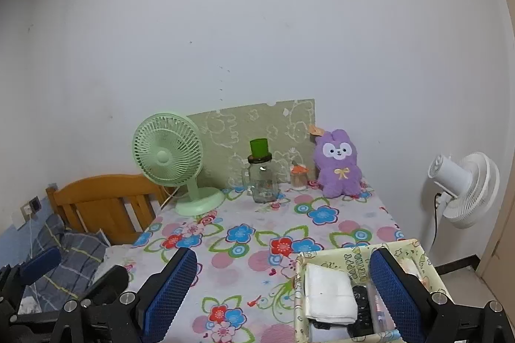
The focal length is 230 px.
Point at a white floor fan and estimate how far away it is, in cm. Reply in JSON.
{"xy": [470, 182], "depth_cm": 58.7}
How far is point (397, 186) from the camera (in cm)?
81.9
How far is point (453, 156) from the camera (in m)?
0.759
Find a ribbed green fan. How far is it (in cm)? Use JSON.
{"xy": [166, 141], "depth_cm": 52.5}
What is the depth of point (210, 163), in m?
0.793
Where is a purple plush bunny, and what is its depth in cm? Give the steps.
Pixel: (335, 155)
Endpoints: (317, 167), (356, 160)
Apparent size = sqrt((356 - 317)^2 + (167 - 160)^2) = 40 px
Real size ≈ 12.2 cm
Depth = focal length * real size / apparent size = 230 * 12.2 / 40 = 70.2 cm
